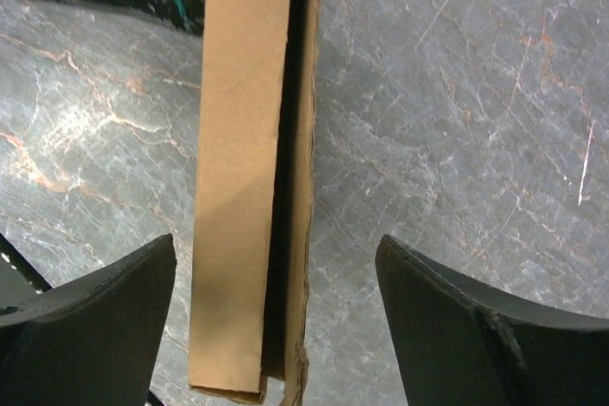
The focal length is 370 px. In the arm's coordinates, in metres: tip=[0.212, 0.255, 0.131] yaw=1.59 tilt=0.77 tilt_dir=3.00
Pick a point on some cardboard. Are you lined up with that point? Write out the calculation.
Cardboard: at (254, 195)
Spot straight below the gripper: (275, 242)
Error right in the image ≈ -0.009 m
Error up in the image ≈ 0.021 m
Image right, in the arm's axes = (cos(yaw), sin(yaw)) = (cos(1.59), sin(1.59)) = (-0.019, 1.000)
Image up, in the arm's axes = (-sin(yaw), cos(yaw)) = (-1.000, -0.019)
Move = error right × image right + error up × image up = -0.009 × (-0.019, 1.000) + 0.021 × (-1.000, -0.019) = (-0.021, -0.009) m
Target = tip + move = (0.212, 0.255) + (-0.021, -0.009) = (0.191, 0.246) m
Length of the move = √((-0.021)² + (-0.009)²) = 0.023 m
Lined up (within 0.02 m)? 0.023 ≥ 0.02, so no
